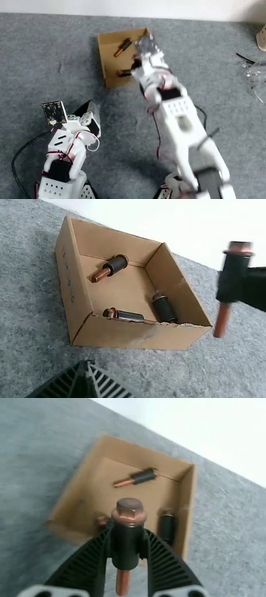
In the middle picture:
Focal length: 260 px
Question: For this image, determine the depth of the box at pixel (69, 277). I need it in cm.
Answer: Around 26.6 cm.

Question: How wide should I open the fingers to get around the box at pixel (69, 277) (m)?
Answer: Around 0.158 m.

